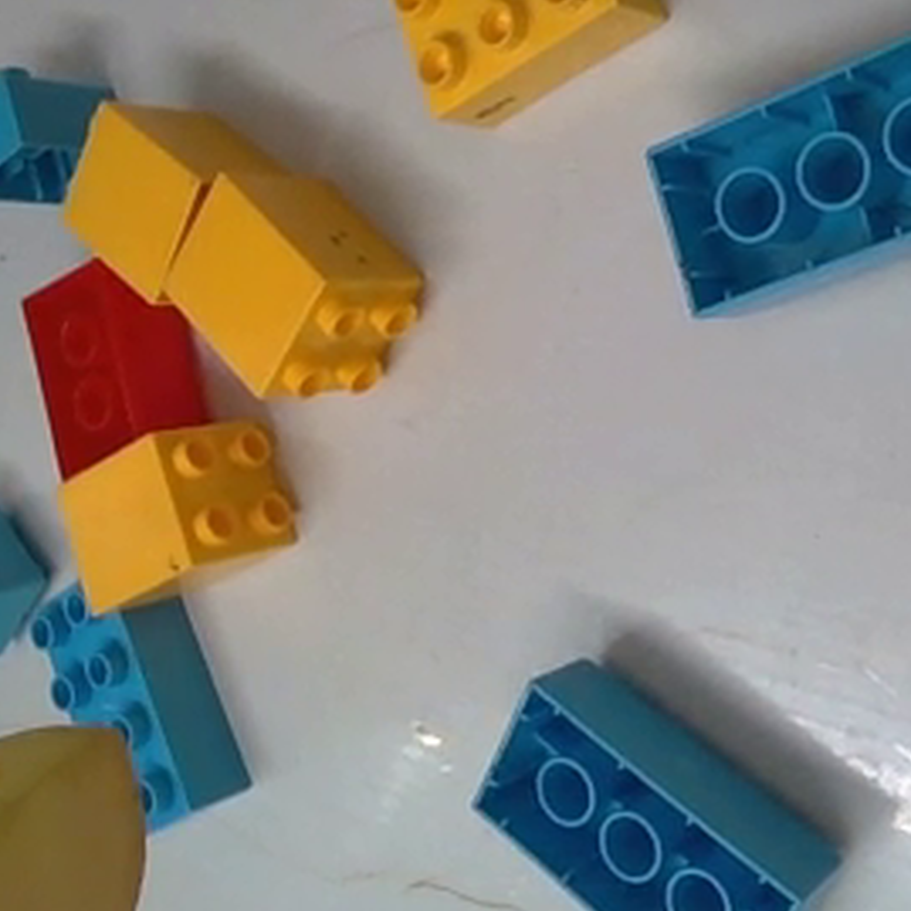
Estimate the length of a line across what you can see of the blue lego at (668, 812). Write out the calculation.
Actual size ≈ 3.8 cm
Endpoints: (587, 910), (719, 752)
Apparent size = √((719 − 587)² + (910 − 752)²) = 206 px
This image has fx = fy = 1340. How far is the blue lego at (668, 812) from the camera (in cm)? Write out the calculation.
Distance = focal length × actual size / apparent size = 1340 × 3.8 / 206 = 24.7 cm
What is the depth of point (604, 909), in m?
0.245
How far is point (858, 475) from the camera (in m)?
0.242
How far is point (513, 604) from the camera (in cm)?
28.3
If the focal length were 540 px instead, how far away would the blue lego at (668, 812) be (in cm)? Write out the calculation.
Distance = focal length × actual size / apparent size = 540 × 3.8 / 206 = 10.0 cm
